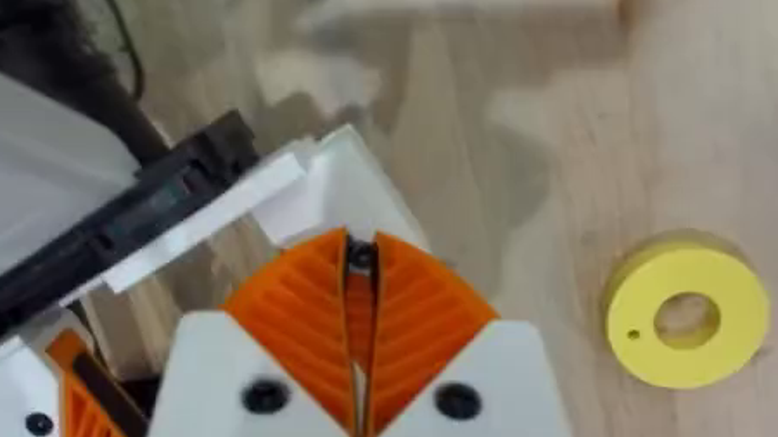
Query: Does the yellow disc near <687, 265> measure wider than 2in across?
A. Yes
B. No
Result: A
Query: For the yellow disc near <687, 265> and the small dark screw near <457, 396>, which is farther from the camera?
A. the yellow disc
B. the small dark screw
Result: A
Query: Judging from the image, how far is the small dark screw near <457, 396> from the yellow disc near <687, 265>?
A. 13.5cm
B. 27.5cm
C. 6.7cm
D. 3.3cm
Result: B
